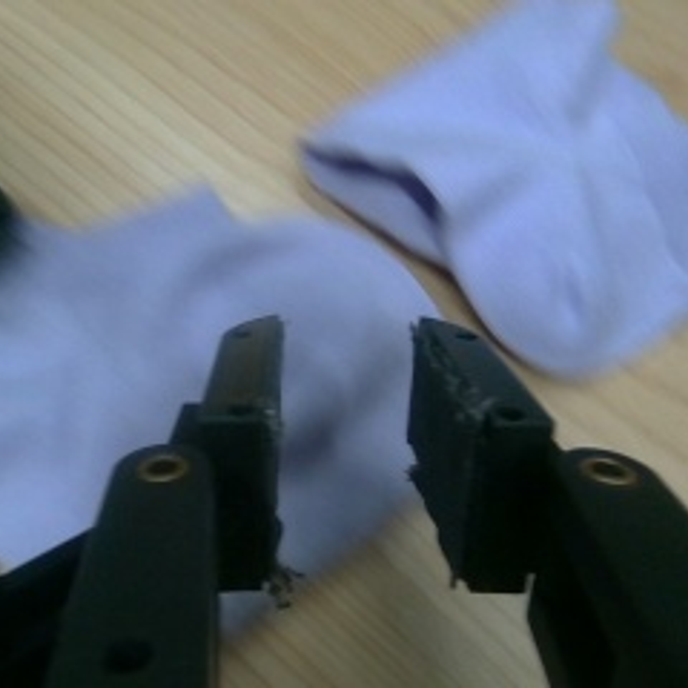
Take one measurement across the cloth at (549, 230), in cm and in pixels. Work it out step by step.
True size: about 9.0 cm
Edge pixels: (438, 55), (631, 358)
Apparent size = sqrt((631 - 438)^2 + (358 - 55)^2) = 359 px
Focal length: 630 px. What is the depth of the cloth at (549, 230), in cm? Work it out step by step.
Depth = focal length * true size / apparent size = 630 * 9.0 / 359 = 15.8 cm
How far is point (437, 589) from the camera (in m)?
0.123
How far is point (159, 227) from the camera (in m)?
0.144
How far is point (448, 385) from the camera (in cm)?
8.3
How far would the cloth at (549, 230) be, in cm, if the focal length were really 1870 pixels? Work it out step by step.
Depth = focal length * true size / apparent size = 1870 * 9.0 / 359 = 46.9 cm
